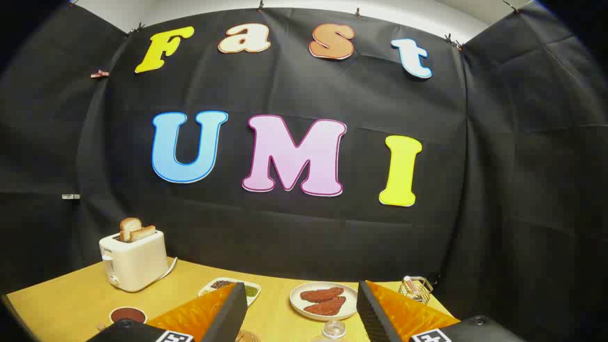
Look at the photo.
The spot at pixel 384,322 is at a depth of 80mm.
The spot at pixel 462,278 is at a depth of 681mm.
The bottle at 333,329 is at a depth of 239mm.
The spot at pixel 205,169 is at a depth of 788mm.
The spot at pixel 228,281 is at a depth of 600mm.
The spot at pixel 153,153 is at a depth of 787mm.
